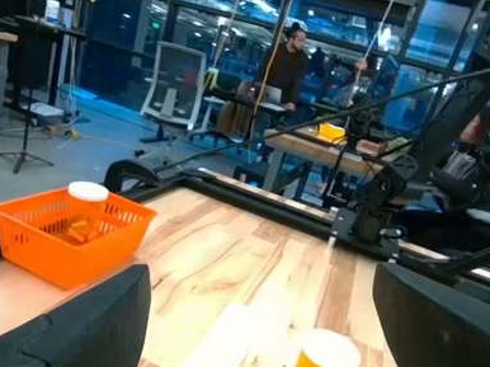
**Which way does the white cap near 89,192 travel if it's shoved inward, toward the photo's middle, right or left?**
right

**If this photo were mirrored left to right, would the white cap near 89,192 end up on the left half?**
no

